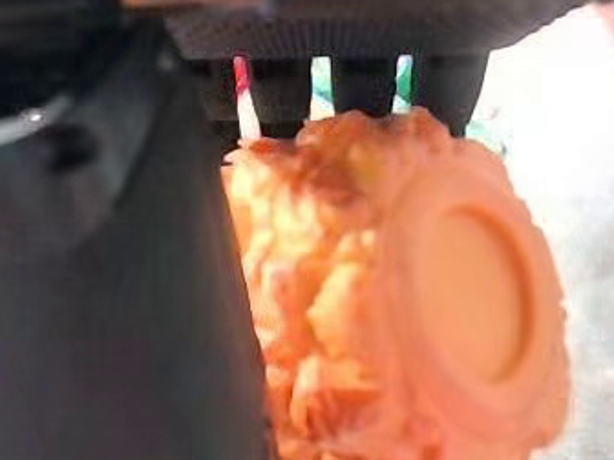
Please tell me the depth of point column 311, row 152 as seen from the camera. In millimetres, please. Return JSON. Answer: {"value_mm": 101}
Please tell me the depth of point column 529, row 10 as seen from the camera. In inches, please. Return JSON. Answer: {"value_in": 2.4}
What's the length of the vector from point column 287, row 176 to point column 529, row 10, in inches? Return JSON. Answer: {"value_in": 2.0}
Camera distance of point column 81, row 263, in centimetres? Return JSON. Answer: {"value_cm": 4.8}
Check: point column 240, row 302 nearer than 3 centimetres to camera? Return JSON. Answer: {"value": false}
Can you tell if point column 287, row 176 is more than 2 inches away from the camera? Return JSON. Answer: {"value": true}
